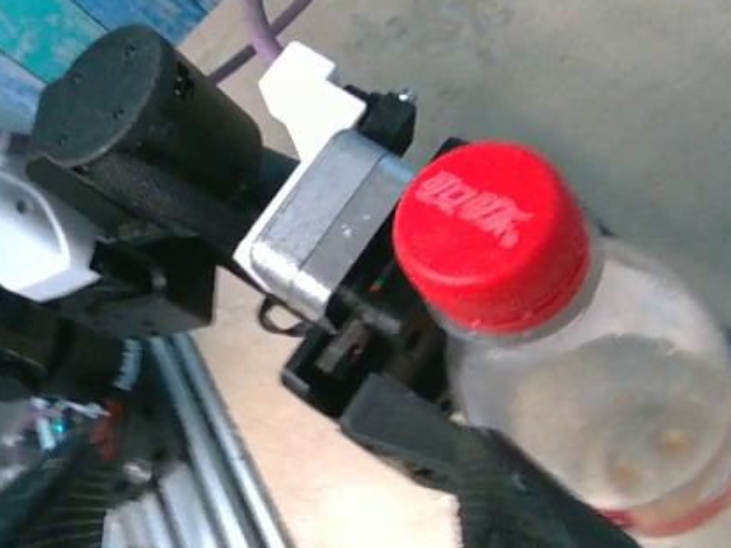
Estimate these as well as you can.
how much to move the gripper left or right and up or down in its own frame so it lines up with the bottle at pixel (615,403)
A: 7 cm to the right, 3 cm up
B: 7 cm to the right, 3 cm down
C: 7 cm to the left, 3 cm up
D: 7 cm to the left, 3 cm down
B

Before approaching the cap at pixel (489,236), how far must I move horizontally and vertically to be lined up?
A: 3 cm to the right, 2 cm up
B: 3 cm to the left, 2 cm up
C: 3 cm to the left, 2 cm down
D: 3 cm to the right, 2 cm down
A

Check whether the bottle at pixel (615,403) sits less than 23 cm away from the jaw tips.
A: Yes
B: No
A

